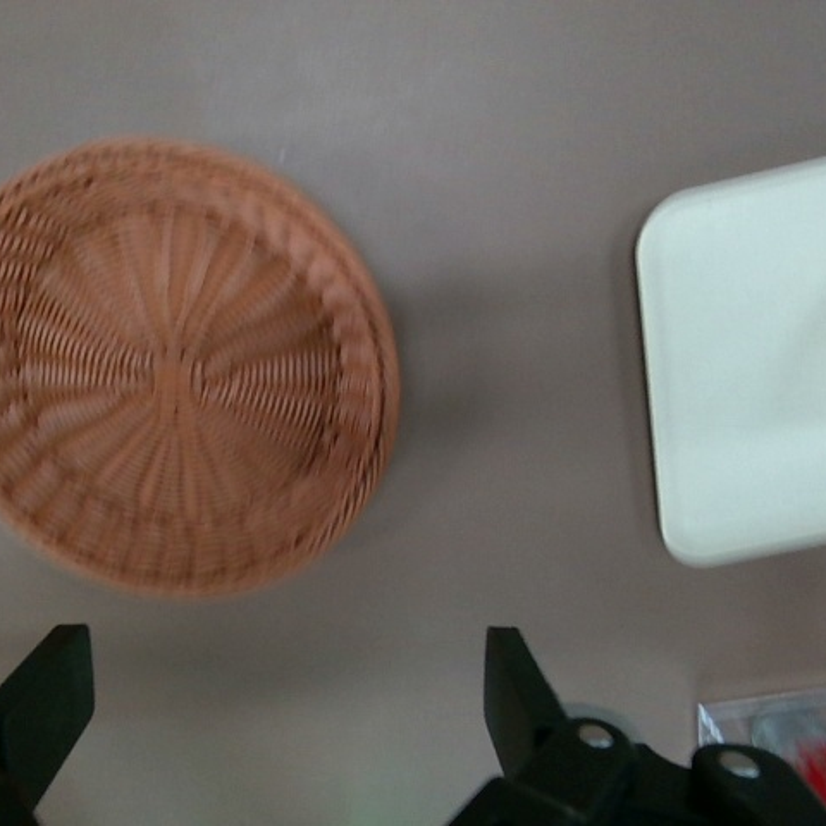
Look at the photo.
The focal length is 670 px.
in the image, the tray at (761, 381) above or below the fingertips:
above
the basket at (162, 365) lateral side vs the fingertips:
left
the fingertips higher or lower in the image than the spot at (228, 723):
higher
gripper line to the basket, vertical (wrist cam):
up: 4.2 cm
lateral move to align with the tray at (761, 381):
right: 30.3 cm
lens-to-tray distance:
45.9 cm
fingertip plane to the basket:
29.7 cm
